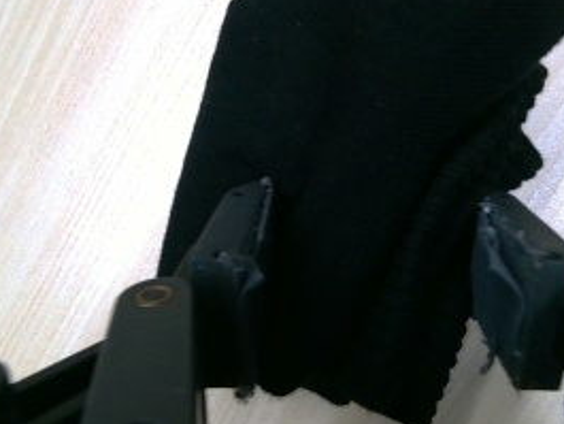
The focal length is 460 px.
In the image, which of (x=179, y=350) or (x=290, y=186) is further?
(x=290, y=186)

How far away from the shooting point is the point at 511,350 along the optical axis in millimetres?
72

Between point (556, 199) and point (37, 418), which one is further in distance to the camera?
point (556, 199)

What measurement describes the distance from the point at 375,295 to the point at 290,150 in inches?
1.43

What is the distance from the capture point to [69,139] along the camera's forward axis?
14.8 centimetres

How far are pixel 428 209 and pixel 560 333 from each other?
3.2cm

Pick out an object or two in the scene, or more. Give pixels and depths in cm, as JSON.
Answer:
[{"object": "black cloth", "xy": [375, 133], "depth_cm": 9.1}]

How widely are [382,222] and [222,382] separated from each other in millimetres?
42

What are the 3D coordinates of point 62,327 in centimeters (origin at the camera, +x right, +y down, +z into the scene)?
(-6.6, 3.5, 14.7)

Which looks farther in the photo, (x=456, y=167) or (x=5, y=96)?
(x=5, y=96)

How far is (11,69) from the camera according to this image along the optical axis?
0.15 m

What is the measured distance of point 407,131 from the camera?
8.9 centimetres

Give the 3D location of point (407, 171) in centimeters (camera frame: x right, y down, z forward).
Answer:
(2.5, -0.8, 8.9)

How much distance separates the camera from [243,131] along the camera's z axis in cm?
10.7

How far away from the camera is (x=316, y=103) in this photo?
0.326 ft

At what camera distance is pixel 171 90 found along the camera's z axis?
0.453 ft

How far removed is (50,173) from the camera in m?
0.15

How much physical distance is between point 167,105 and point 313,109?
5.7 centimetres
